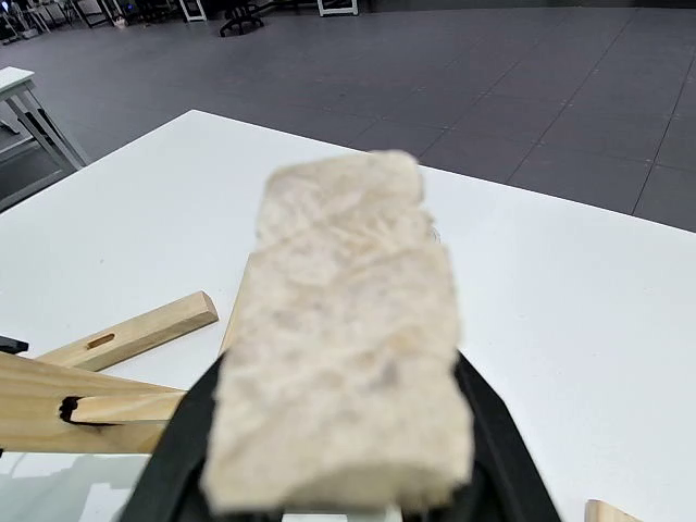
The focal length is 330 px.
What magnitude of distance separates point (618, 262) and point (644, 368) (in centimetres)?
9.6

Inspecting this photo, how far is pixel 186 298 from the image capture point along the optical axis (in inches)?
12.52

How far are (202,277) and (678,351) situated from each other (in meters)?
0.420

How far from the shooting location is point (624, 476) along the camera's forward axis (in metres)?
0.191

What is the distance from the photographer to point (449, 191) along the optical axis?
379mm

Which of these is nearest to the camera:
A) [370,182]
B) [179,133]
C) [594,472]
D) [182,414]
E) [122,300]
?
[182,414]

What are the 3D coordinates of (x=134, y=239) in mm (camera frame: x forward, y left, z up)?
(447, 286, 55)

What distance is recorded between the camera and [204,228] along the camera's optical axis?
1.412 feet

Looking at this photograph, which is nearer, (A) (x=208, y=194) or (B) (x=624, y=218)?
(B) (x=624, y=218)

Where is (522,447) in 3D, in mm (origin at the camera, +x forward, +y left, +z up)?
(61, -32, -31)

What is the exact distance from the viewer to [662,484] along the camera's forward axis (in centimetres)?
18.4

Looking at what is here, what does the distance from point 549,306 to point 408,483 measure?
26.4 cm

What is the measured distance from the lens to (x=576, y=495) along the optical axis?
0.623 ft

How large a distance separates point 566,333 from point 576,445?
0.267 ft

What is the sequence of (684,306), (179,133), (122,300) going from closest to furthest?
(684,306) → (122,300) → (179,133)

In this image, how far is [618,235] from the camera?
296 mm

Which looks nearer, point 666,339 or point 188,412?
point 188,412

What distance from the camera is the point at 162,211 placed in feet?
1.572

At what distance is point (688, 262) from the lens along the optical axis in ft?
0.872

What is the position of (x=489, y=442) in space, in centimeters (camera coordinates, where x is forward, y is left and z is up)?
(6.0, -2.6, -2.9)

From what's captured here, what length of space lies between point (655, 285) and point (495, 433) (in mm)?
296

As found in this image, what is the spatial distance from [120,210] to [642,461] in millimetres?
644

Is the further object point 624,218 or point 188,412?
point 624,218
